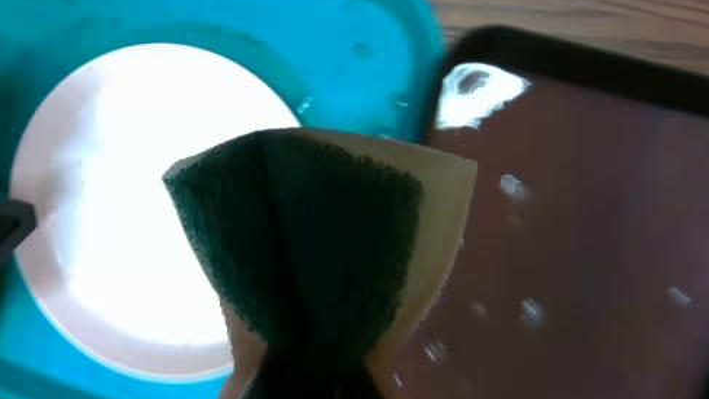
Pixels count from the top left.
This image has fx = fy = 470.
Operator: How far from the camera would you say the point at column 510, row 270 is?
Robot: 26.2 cm
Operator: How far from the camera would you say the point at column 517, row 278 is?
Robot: 26.2 cm
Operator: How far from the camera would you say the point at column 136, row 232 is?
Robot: 26.7 cm
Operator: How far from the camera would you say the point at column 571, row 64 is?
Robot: 23.1 cm
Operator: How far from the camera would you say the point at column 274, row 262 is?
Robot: 8.1 cm
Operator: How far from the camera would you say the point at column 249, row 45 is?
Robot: 25.7 cm
